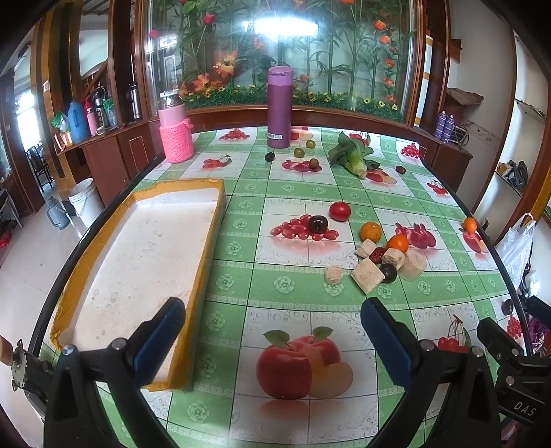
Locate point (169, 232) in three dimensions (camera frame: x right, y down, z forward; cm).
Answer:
(-15.3, -0.7, 29.0)

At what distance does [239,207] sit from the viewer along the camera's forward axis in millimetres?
336

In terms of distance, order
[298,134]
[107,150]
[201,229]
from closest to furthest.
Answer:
1. [201,229]
2. [298,134]
3. [107,150]

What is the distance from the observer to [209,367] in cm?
16.5

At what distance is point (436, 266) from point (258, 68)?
1.344 meters

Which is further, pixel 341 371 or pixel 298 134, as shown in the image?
pixel 298 134

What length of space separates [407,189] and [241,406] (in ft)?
1.647

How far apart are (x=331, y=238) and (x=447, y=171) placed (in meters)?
1.532

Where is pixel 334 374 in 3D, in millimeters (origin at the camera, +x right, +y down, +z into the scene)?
(58, 128, 161)

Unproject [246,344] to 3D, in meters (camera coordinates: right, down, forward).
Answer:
(-0.025, 0.103, 0.183)

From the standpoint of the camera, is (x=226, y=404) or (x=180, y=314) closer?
(x=180, y=314)

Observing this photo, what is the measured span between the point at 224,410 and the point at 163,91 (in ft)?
5.208

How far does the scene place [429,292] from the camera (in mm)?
221

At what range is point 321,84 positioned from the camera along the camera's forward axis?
1045 mm

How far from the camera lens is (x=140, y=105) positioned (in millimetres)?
1056

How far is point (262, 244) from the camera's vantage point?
0.914ft

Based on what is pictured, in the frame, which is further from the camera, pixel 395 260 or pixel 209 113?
pixel 209 113

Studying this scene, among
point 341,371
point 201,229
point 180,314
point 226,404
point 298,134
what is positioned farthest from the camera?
point 298,134

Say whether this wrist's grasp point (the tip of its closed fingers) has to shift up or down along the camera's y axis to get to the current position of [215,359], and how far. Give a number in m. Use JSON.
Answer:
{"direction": "down", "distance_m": 0.080}

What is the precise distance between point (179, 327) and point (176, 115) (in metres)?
0.471

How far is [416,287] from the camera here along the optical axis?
22.8 cm

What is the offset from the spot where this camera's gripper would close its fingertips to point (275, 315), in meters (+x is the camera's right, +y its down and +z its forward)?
(0.004, 0.046, 0.077)

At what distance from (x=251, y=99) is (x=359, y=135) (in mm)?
869

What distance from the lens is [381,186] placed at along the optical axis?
16.04 inches

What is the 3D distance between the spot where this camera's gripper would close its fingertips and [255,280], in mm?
112

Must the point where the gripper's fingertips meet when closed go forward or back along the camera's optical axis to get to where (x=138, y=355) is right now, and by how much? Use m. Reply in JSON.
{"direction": "back", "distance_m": 0.072}

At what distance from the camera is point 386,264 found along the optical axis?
0.233 meters
